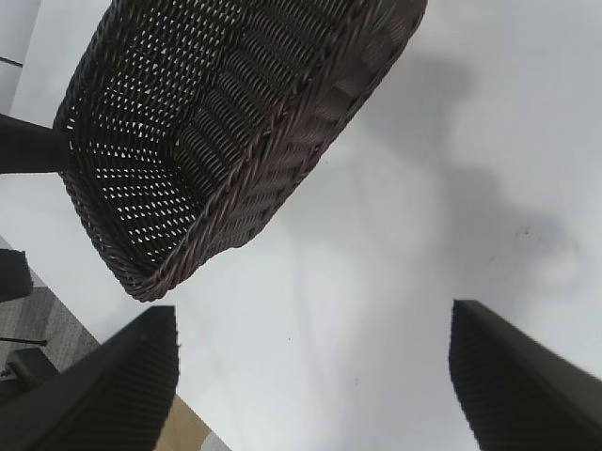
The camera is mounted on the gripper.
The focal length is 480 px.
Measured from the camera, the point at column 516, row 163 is 29 cm away.
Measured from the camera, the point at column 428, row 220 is 31 cm away.
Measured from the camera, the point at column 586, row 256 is 26 cm away.
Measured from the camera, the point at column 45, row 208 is 53 cm away.
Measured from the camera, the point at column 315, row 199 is 35 cm away.
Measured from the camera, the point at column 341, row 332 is 33 cm away.
